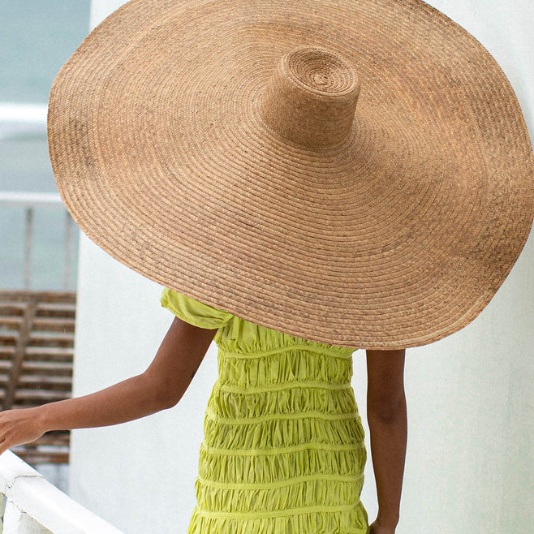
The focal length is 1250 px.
The oversized straw hat at column 296, row 154 — depth? Answer in a sentence. Answer: The estimated depth of the oversized straw hat at column 296, row 154 from the camera is 2.63 m.
